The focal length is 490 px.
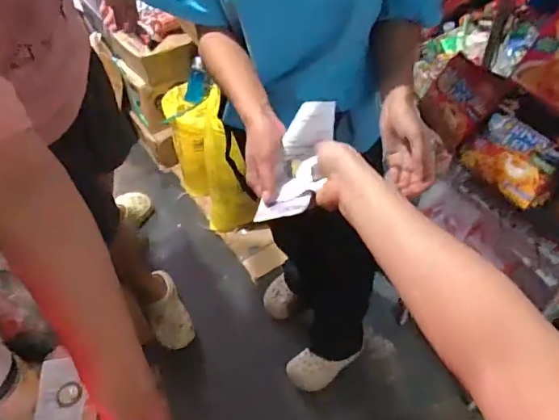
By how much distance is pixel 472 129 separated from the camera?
32.29 inches

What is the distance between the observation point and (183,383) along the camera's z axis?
1.634m

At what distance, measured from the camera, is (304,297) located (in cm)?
155.3

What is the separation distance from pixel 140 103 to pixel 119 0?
3.034 feet

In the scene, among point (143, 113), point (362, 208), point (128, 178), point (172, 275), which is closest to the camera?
point (362, 208)

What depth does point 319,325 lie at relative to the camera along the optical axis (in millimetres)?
1524

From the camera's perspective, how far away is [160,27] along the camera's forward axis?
1821 mm

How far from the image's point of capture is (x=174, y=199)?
82.48 inches

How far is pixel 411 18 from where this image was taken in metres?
0.787

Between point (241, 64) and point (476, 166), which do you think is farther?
point (476, 166)

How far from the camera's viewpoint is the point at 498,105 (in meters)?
0.800

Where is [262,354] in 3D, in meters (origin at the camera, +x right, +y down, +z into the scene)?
(-0.054, 0.470, 1.597)

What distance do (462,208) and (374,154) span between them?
0.323 m

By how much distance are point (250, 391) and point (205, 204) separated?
0.845m

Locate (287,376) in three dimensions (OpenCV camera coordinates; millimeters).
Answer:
(24, 519, 1525)

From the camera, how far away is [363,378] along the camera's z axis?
1445mm

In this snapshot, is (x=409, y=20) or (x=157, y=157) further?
(x=157, y=157)

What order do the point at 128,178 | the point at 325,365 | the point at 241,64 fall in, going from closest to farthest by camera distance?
the point at 241,64
the point at 325,365
the point at 128,178

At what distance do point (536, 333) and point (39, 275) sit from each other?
0.465m

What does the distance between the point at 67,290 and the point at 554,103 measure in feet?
2.068

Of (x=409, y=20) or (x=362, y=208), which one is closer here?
(x=362, y=208)

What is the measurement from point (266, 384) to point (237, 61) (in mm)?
1143

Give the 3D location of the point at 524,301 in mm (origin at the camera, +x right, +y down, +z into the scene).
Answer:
(178, 67, 355)
